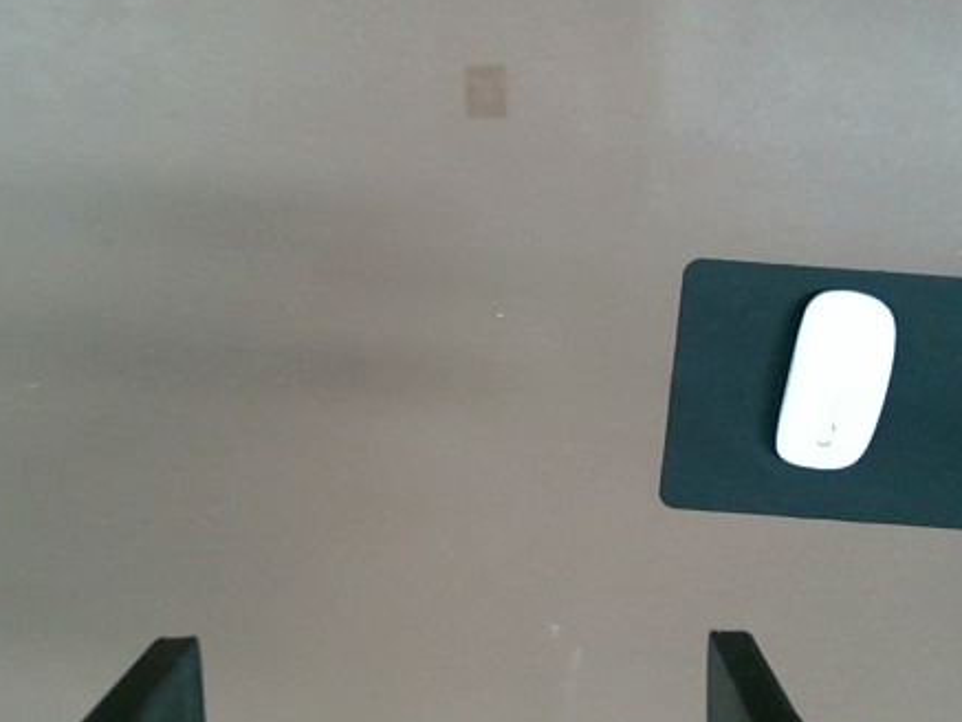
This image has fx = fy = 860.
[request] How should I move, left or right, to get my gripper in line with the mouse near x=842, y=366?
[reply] Right.
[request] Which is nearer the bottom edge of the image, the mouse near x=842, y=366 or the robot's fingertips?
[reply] The robot's fingertips.
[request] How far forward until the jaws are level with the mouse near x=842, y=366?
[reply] Approx. 34.9 cm.
